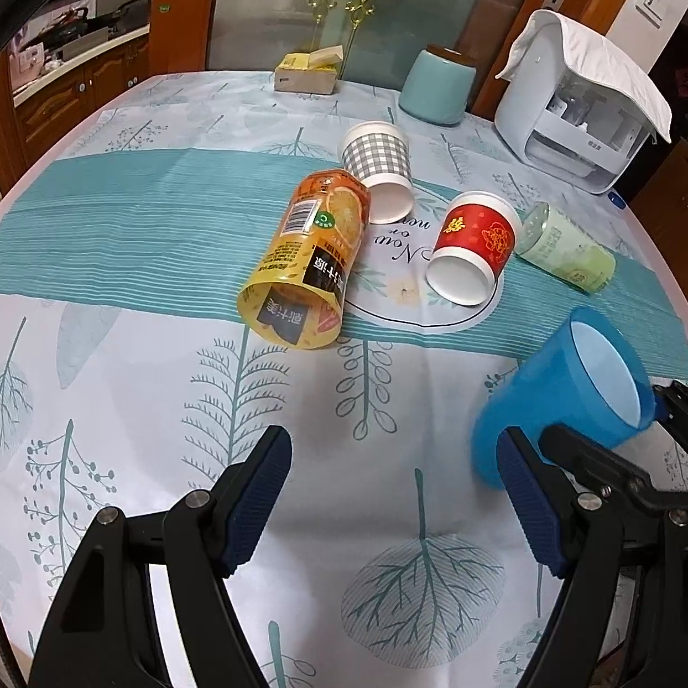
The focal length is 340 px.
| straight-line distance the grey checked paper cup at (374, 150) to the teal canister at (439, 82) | 304mm |
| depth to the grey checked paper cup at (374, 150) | 263mm |
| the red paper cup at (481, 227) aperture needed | 56mm |
